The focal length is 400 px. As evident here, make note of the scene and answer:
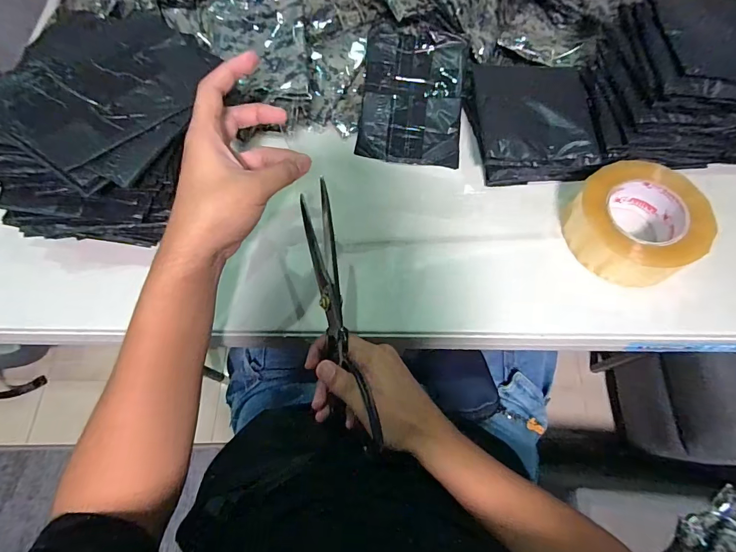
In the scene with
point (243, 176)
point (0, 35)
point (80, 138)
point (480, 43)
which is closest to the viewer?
point (243, 176)

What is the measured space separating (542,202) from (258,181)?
0.343 metres

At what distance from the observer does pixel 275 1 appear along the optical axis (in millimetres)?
484

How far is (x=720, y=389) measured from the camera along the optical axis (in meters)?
0.768

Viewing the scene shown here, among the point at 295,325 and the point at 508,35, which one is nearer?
the point at 295,325

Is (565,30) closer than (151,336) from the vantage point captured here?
No

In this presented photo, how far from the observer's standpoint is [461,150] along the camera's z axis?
514 millimetres

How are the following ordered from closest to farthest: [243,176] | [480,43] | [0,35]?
1. [243,176]
2. [480,43]
3. [0,35]

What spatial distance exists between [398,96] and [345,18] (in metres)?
0.122

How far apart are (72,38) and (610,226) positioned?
599mm

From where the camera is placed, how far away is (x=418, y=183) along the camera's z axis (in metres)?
0.500

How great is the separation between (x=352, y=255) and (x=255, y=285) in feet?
0.371

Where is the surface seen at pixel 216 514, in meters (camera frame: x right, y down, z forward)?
(-0.149, 0.236, 0.394)

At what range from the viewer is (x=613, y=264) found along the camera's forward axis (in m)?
0.415

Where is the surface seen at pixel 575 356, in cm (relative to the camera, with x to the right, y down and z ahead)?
(58.6, 22.9, 112.5)

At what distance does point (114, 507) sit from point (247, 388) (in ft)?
0.808

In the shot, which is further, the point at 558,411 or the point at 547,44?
the point at 558,411

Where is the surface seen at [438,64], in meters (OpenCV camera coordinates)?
(0.090, -0.270, 0.508)

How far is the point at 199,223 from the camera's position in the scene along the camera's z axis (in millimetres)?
288

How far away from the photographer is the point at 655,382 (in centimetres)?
88.9

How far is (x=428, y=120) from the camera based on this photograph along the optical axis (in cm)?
51.1

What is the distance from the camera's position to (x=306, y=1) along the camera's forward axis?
1.609 feet

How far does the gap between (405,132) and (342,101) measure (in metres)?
0.098
